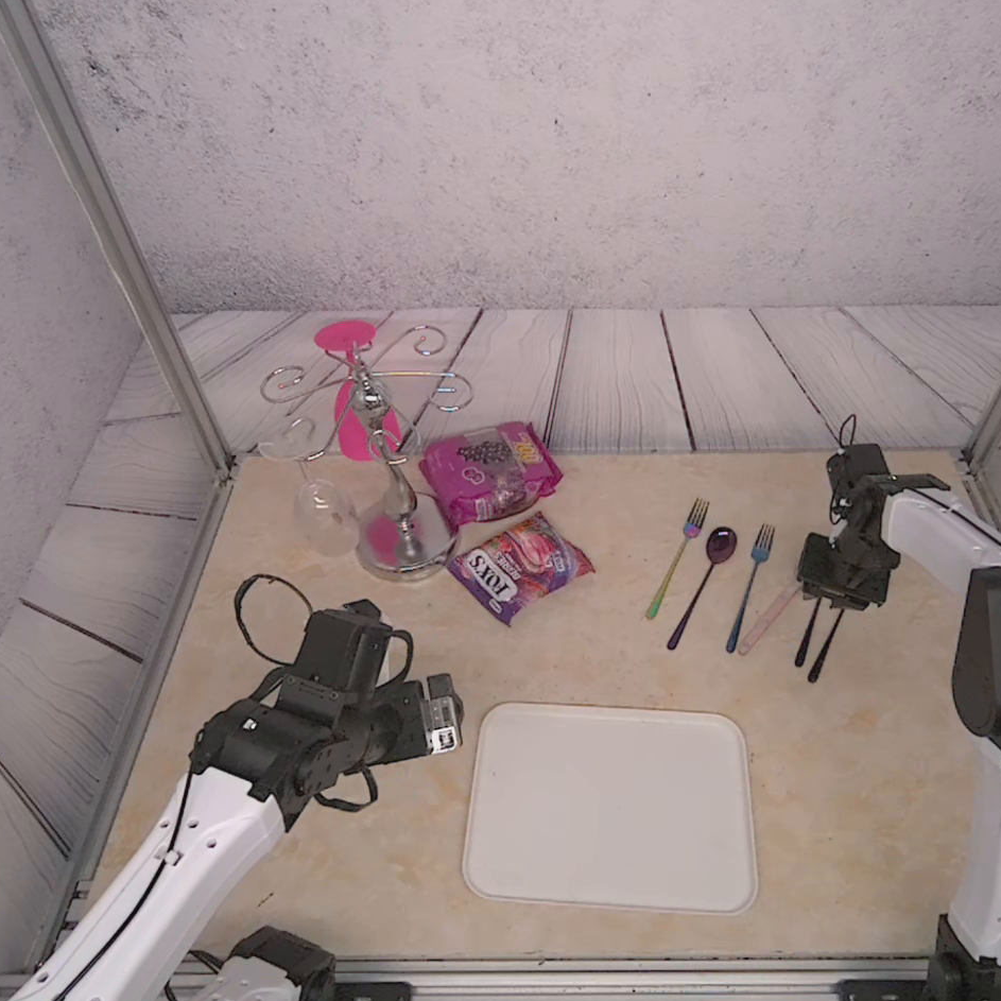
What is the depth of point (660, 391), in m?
1.183
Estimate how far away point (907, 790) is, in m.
0.897
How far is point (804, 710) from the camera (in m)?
0.956
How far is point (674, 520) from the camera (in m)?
1.149
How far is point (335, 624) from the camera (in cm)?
60.3
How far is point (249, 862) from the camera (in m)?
0.510
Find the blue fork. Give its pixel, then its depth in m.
(763, 540), 1.126 m
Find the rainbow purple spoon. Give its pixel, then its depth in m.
(720, 547), 1.109 m
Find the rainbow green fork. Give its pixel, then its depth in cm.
(692, 529), 114.5 cm
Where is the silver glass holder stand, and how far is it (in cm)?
(404, 535), 111.9 cm
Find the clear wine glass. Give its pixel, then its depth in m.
(327, 520), 0.945 m
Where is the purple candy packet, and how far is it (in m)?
(519, 565), 1.075 m
